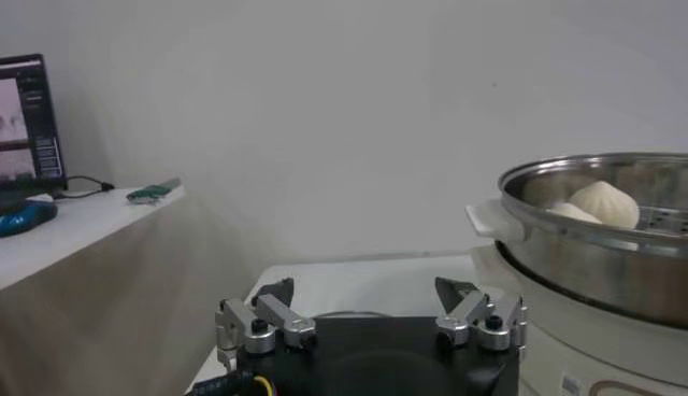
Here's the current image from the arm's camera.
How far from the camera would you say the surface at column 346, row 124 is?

about 67.6 centimeters

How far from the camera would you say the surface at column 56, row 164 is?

about 67.2 centimeters

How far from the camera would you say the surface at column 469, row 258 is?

about 69.7 centimeters

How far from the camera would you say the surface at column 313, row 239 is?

about 75.5 centimeters

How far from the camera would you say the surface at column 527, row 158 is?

about 65.3 centimeters

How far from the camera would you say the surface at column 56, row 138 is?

about 67.0 centimeters

